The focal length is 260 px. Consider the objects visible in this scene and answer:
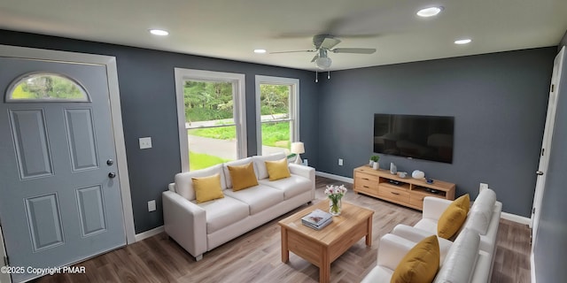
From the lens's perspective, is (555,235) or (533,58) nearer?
(555,235)

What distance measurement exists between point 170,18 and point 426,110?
383 cm

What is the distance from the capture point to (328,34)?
2414 millimetres

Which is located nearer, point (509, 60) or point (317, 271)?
point (317, 271)

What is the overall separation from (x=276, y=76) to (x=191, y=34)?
235 cm

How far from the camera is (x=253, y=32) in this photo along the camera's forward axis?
236cm

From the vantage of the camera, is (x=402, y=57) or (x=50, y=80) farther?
(x=402, y=57)

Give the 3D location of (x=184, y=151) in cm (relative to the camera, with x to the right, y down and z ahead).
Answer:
(-136, 14, 355)

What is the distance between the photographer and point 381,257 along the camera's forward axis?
6.72ft

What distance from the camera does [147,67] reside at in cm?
311

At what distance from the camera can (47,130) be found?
248cm

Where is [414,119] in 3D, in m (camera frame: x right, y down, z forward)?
(2.13, -0.35, 4.22)

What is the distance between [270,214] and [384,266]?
5.87 feet

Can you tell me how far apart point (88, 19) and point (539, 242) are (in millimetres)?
4239

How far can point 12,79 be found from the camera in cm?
229

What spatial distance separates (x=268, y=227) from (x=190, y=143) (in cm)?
160

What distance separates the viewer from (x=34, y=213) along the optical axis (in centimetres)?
247

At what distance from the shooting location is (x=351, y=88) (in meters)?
5.03

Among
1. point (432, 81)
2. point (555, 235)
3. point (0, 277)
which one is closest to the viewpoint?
point (555, 235)

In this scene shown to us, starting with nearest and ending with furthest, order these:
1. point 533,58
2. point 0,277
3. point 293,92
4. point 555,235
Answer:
point 555,235, point 0,277, point 533,58, point 293,92

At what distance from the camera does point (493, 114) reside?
3525 mm

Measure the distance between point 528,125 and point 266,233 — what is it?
361 cm

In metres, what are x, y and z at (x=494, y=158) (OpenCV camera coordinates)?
(2.92, 0.24, 3.58)
